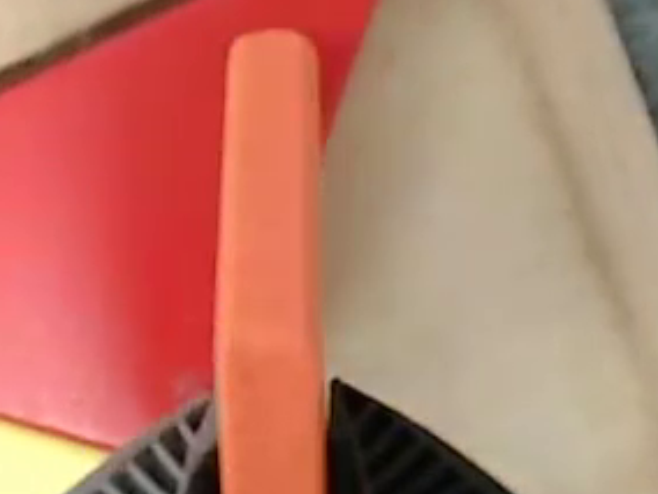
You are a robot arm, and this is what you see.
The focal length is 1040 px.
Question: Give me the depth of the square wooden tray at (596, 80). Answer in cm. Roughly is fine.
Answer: 12

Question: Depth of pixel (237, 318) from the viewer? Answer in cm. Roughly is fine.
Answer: 9

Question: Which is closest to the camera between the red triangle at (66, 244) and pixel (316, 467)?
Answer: pixel (316, 467)

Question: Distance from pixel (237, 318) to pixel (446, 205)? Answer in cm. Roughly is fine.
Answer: 4

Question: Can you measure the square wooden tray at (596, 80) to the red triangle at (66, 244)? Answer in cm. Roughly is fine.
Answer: 6

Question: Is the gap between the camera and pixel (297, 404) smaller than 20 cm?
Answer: Yes

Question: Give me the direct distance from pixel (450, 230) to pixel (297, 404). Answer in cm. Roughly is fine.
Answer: 4

